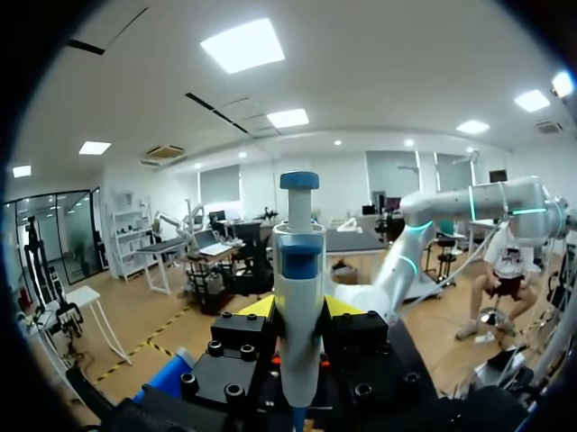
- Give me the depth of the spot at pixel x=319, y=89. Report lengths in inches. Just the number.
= 76.0
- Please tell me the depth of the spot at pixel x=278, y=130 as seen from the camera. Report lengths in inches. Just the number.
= 132.0
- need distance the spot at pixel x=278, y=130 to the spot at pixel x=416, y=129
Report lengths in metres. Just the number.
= 2.834
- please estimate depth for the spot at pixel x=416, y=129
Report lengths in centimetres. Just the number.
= 302.9
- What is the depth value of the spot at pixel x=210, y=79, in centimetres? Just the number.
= 139.8
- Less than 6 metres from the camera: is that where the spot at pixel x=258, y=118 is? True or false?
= True.
